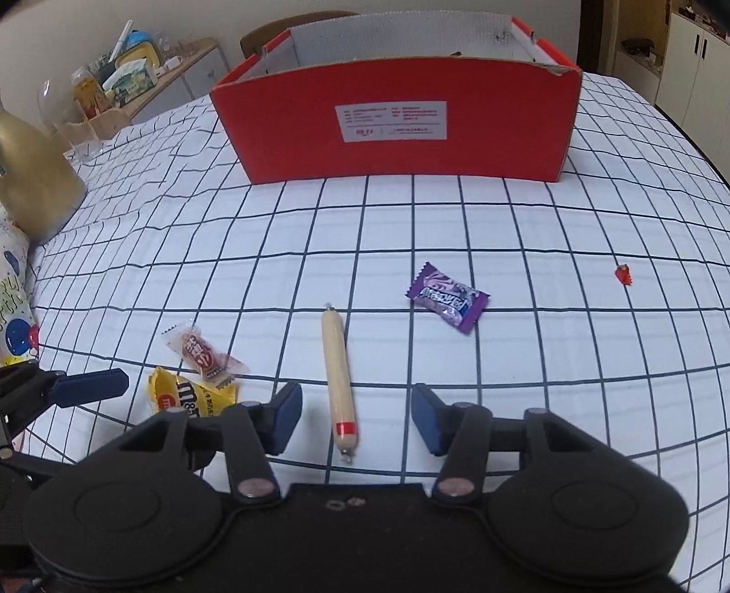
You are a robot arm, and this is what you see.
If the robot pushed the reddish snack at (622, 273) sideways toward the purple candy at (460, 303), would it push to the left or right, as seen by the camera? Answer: Left
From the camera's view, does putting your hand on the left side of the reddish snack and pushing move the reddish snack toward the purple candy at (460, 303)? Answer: No
